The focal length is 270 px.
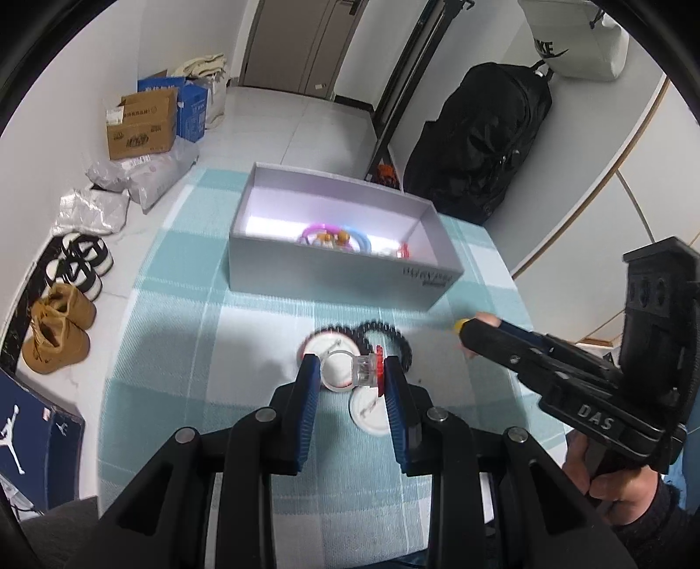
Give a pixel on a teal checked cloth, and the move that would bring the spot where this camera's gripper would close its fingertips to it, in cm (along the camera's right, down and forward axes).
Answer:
(184,341), offset (-11.6, -0.4, 3.3)

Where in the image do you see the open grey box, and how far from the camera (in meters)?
[337,279], 0.199 meters

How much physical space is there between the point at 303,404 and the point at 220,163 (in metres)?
1.20

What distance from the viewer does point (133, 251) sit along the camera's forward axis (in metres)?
0.61

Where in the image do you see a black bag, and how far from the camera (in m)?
(477, 139), 0.405 m

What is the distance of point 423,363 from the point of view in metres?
0.22

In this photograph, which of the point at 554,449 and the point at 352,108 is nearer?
the point at 554,449

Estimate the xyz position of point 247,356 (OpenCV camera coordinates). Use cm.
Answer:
(-7.1, 4.0, 17.5)

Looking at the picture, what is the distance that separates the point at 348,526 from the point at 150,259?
25.4 cm

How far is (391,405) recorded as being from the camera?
0.314 feet

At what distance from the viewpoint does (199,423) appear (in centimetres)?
13.7

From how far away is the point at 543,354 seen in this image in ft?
0.37

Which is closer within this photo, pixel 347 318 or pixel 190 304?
pixel 190 304

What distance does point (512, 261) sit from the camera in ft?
1.59

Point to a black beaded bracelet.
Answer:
[390, 334]

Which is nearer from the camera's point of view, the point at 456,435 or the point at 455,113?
the point at 456,435

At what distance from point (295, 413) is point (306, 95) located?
255.5 cm

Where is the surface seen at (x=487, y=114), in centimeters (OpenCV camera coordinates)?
(25.9, -34.6, 37.1)

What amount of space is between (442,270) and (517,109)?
40.9cm

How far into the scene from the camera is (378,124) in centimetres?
173.6

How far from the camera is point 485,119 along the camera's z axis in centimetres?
37.6
